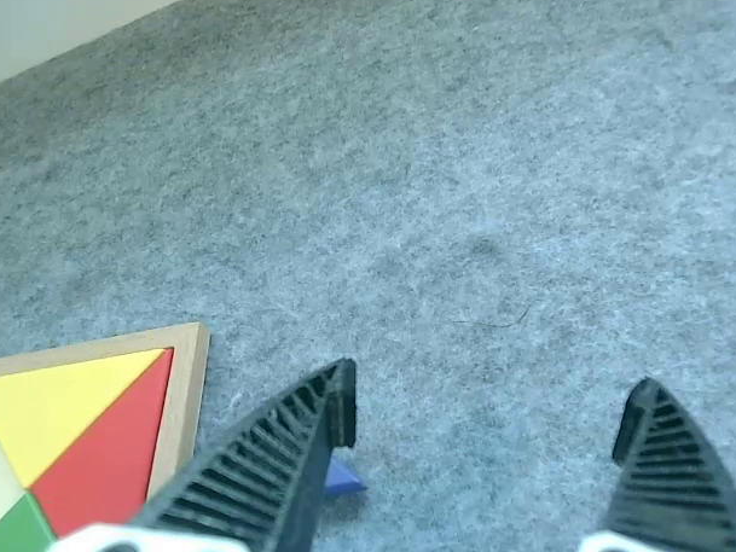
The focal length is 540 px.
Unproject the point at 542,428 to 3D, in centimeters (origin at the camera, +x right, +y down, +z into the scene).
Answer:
(5.4, 4.7, 16.6)

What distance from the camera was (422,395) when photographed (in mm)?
184

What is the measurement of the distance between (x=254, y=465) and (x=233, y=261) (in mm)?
160

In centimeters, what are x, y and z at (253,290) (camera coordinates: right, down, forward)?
(-4.8, 0.6, 23.1)

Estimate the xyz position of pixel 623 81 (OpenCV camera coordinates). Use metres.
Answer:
(0.109, -0.083, 0.230)

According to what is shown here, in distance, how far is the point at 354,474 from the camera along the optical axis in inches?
6.64

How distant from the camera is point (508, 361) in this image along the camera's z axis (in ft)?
0.593

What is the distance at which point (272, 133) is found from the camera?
0.926 ft

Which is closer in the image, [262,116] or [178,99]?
[262,116]

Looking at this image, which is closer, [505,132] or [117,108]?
[505,132]

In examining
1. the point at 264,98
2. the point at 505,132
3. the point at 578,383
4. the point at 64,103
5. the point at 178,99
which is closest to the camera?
the point at 578,383

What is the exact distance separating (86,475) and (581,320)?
0.179 metres

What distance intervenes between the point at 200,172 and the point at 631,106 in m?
0.205

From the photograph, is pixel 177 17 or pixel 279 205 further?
pixel 177 17

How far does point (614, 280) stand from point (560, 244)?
0.024 metres

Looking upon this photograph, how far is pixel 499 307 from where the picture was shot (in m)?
0.192

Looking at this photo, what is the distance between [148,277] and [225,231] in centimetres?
4.1

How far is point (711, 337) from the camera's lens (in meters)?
0.164

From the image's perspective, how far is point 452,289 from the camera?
0.661ft

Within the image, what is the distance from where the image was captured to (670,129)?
209mm

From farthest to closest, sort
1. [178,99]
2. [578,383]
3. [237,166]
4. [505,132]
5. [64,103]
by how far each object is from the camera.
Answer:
1. [64,103]
2. [178,99]
3. [237,166]
4. [505,132]
5. [578,383]

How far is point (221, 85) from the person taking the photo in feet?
1.049

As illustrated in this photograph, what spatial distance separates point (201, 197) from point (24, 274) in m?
0.099
